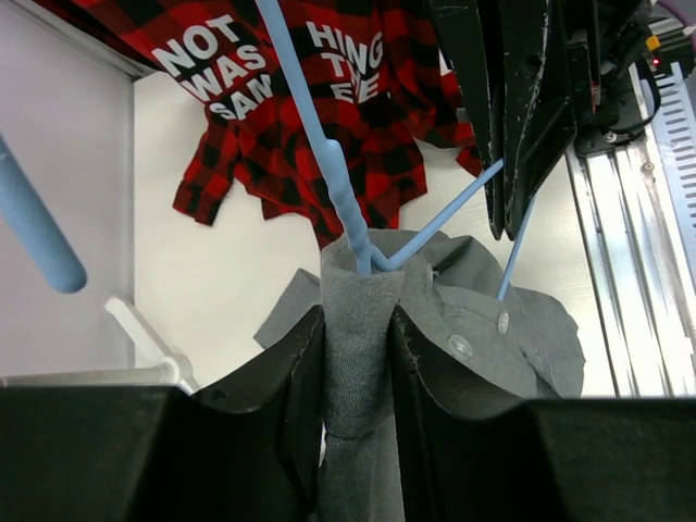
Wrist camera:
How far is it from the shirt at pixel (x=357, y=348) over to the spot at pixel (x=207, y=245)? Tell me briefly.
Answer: I'd say 624 mm.
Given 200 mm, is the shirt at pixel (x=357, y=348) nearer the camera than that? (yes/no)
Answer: Yes.
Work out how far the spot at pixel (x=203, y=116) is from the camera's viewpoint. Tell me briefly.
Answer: The spot at pixel (x=203, y=116) sits about 744 mm away.
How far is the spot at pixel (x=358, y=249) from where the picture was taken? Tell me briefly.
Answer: The spot at pixel (x=358, y=249) sits about 121 mm away.
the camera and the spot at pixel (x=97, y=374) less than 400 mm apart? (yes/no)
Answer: No.
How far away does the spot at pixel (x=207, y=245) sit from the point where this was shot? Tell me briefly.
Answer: Roughly 698 mm.
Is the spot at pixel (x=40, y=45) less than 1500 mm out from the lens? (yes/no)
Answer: Yes.
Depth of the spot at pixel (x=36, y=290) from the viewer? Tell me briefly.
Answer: Depth: 629 mm.
